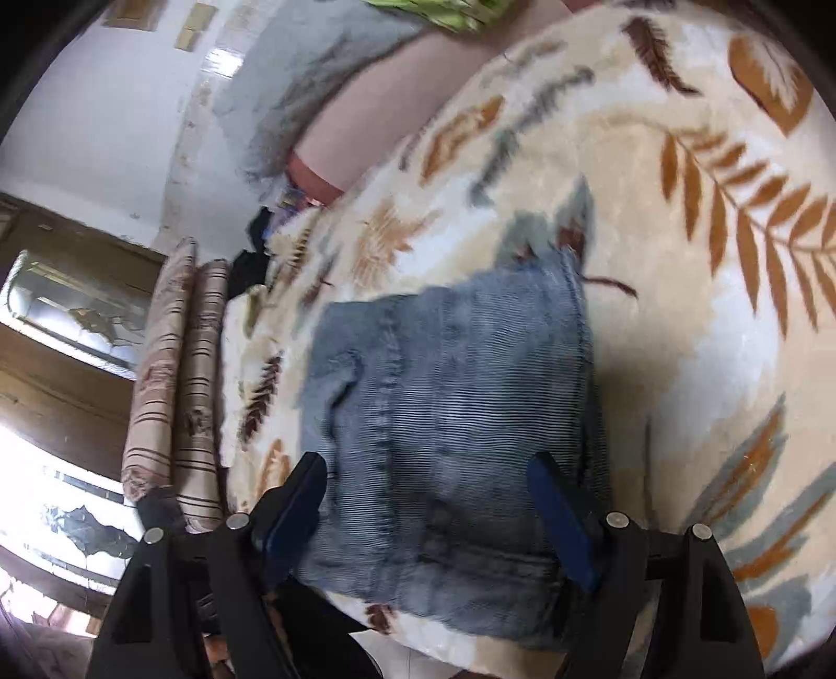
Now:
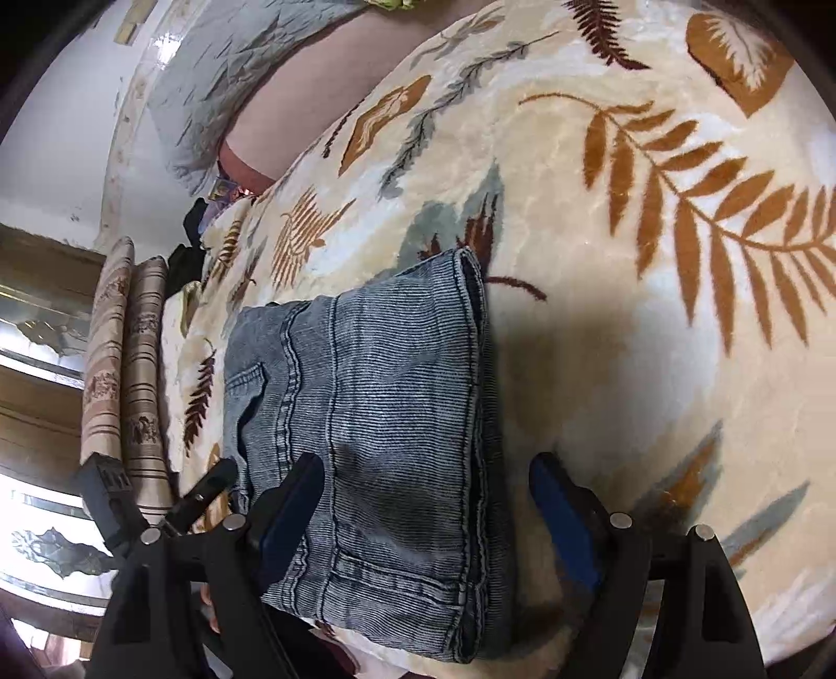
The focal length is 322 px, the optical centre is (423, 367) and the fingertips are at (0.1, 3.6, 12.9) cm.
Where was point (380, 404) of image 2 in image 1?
[496, 380]
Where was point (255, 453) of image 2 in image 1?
[348, 434]
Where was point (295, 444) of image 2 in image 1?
[397, 423]
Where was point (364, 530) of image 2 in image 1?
[460, 510]
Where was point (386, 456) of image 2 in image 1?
[498, 430]
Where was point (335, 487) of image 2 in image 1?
[434, 466]
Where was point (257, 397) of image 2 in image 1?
[351, 382]
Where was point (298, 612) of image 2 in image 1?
[374, 597]
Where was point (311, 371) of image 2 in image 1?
[419, 354]
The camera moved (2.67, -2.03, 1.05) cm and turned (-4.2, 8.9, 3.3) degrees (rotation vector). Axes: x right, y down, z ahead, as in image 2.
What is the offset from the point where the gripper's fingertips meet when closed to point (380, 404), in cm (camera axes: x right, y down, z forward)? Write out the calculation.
Match in image 1: (496, 380)
Lens distortion: small
Corrected for the turn = (496, 380) rotated by (4.2, -8.9, -3.3) degrees = (445, 354)
Disparity in x = 445 - 380 = 65 px
Pixels from centre = 445 - 423 = 22 px
Depth = (focal length * move right - pixels from centre * move ahead) / disparity = (322 * 2.67 - 22 * 1.05) / 65 = (859.74 - 23.1) / 65 = 836.64 / 65 = 12.9 cm
Right of the camera = (x - centre x) * depth / focal length = (380 - 423) * 12.9 / 322 = -1.7 cm
Down from the camera = (y - centre y) * depth / focal length = (404 - 367) * 12.9 / 322 = 1.5 cm
From the fingertips = (right, down, depth) - fingertips = (-1.7, 1.5, 12.9) - (0.1, 3.6, 12.9) = (-1.8, -2.1, 0.0) cm
Between the fingers? no
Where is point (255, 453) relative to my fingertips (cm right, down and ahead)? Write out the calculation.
Match in image 1: (348, 434)
Lens distortion: too large to triangulate
Depth ~ 16.4 cm
Right of the camera ~ -9.7 cm
Down from the camera ~ 5.0 cm
From the fingertips = (right, down, depth) - fingertips = (-9.7, 5.0, 16.4) - (0.1, 3.6, 12.9) = (-9.8, 1.4, 3.5) cm
Between the fingers? no
